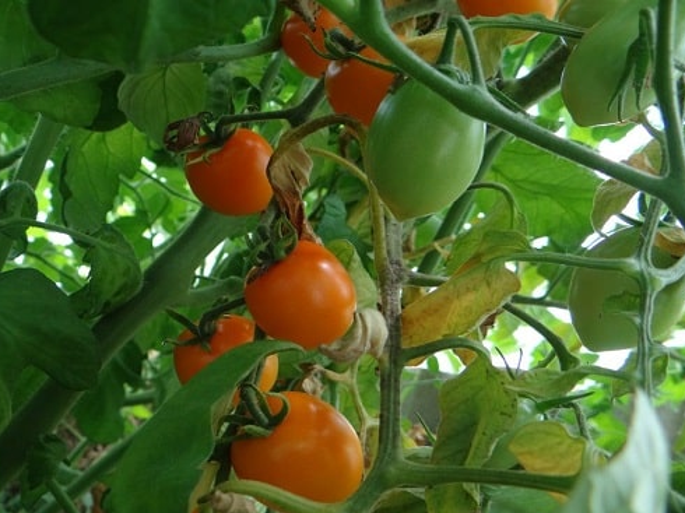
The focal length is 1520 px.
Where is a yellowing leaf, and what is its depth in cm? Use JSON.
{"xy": [457, 304], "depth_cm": 57.2}
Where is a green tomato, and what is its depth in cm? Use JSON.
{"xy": [421, 151], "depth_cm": 51.6}
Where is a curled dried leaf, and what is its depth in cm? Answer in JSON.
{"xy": [291, 185], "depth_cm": 59.6}
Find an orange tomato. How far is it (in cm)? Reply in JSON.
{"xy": [304, 452], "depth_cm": 54.2}
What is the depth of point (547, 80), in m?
0.664
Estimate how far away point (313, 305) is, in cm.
55.4
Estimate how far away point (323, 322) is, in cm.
55.8
